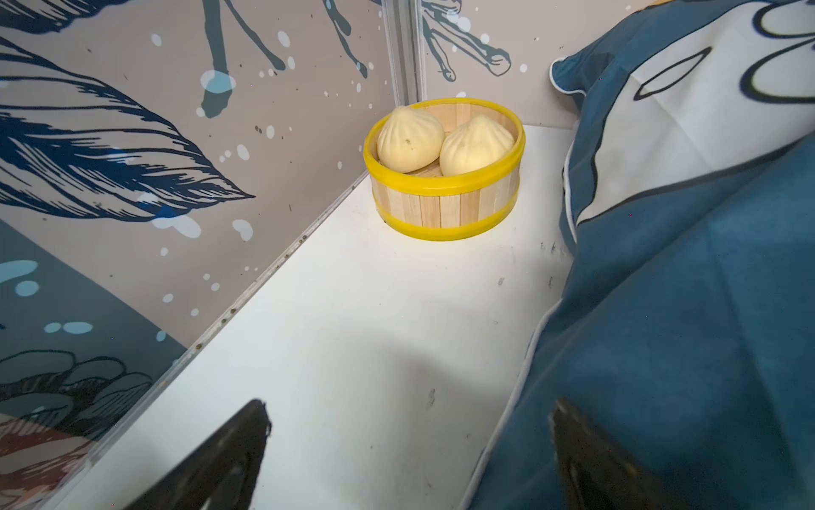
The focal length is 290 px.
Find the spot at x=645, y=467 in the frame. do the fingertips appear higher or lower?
higher
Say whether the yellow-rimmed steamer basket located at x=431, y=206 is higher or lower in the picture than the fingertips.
higher
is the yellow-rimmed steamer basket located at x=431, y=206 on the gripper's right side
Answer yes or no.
yes
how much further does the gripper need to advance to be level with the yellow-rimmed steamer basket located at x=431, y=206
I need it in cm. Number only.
18.5
